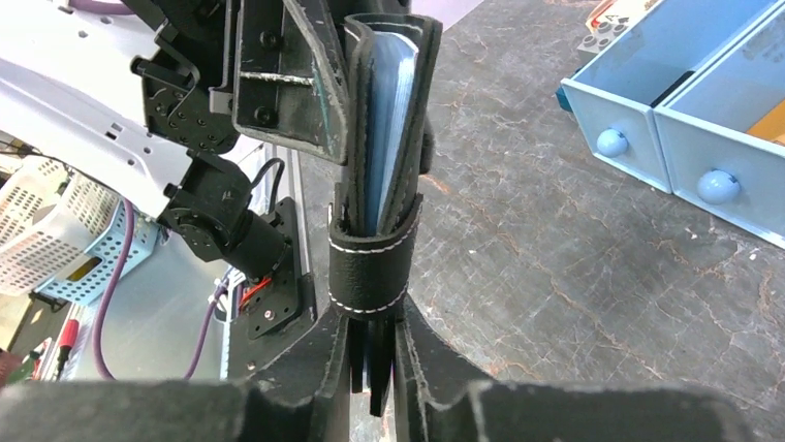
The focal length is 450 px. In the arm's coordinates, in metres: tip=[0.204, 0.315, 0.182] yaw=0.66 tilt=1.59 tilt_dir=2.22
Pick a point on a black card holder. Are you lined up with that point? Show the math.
Black card holder: pixel (372, 271)
Spot straight below the gripper: (537, 440)
Error right in the image ≈ 0.022 m, ignoring height (the point only appears left of the landing spot because of the viewpoint)
Error up in the image ≈ -0.019 m, ignoring height (the point only appears above the landing spot because of the viewpoint)
Image right, in the arm's axes = (cos(yaw), sin(yaw)) = (cos(0.66), sin(0.66)) = (0.790, 0.613)
Image up, in the arm's axes = (-sin(yaw), cos(yaw)) = (-0.613, 0.790)
Move = error right * image right + error up * image up = 0.022 * (0.790, 0.613) + (-0.019) * (-0.613, 0.790) = (0.029, -0.002) m
Goal = tip + move = (0.204, 0.315) + (0.029, -0.002) = (0.233, 0.313) m
Distance to move = sqrt(0.029^2 + (-0.002)^2) = 0.029 m
Lined up (within 0.02 m)? 0.029 >= 0.02, so no
